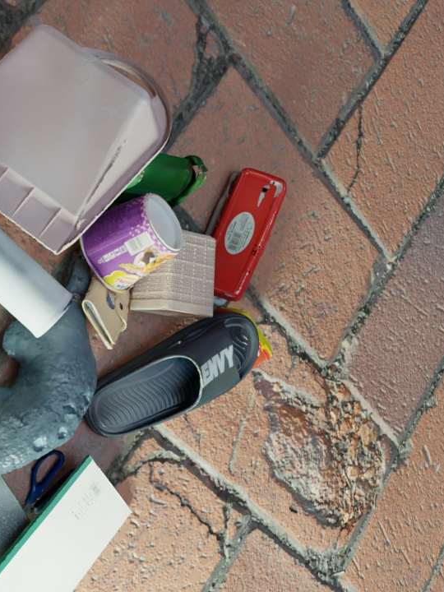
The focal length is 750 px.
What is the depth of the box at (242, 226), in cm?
111.8
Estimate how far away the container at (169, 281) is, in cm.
103.4
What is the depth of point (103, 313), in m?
0.971
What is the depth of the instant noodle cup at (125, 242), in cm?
96.3
